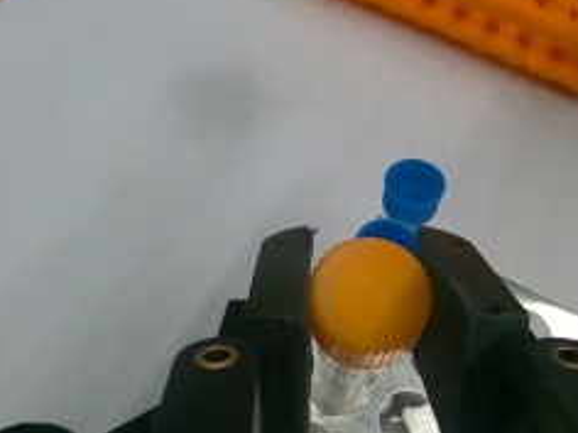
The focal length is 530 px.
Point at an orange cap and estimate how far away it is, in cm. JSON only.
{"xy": [368, 282], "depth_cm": 9.0}
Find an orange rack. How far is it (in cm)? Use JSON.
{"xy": [549, 6], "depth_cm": 32.4}
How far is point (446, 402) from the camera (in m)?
0.08
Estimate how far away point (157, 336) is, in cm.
23.8
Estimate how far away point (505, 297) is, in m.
0.08
